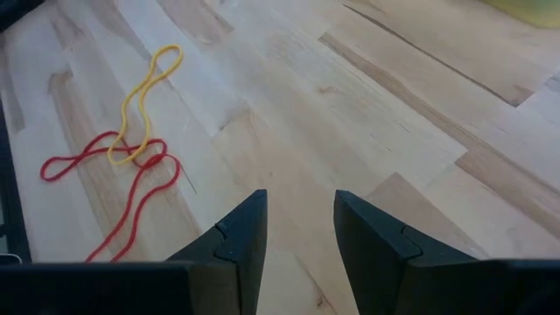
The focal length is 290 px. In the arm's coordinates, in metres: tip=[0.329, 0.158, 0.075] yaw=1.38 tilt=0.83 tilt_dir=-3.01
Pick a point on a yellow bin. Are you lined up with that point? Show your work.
Yellow bin: at (543, 14)
Going straight down, the gripper lands at: (339, 237)
Gap right in the picture ≈ 0.161 m
Gap up in the picture ≈ 0.155 m
Picture right, in the arm's axes = (cos(yaw), sin(yaw)) = (cos(1.38), sin(1.38)) = (0.190, 0.982)
Picture up, in the arm's axes = (-sin(yaw), cos(yaw)) = (-0.982, 0.190)
Move = gap right * picture right + gap up * picture up = 0.161 * (0.190, 0.982) + 0.155 * (-0.982, 0.190) = (-0.122, 0.188) m
Target = tip + move = (0.329, 0.158) + (-0.122, 0.188) = (0.207, 0.346) m
Distance to move = sqrt((-0.122)^2 + 0.188^2) = 0.224 m
Lined up (within 0.02 m)? 0.224 >= 0.02, so no
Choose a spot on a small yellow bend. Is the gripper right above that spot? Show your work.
Small yellow bend: at (143, 87)
Going straight down, the gripper lands at: (339, 237)
Gap right in the picture ≈ -0.189 m
Gap up in the picture ≈ 0.158 m
Picture right, in the arm's axes = (cos(yaw), sin(yaw)) = (cos(1.38), sin(1.38)) = (0.190, 0.982)
Picture up, in the arm's axes = (-sin(yaw), cos(yaw)) = (-0.982, 0.190)
Move = gap right * picture right + gap up * picture up = -0.189 * (0.190, 0.982) + 0.158 * (-0.982, 0.190) = (-0.191, -0.156) m
Target = tip + move = (0.329, 0.158) + (-0.191, -0.156) = (0.138, 0.002) m
Distance to move = sqrt((-0.191)^2 + (-0.156)^2) = 0.247 m
Lined up (within 0.02 m)? 0.247 >= 0.02, so no
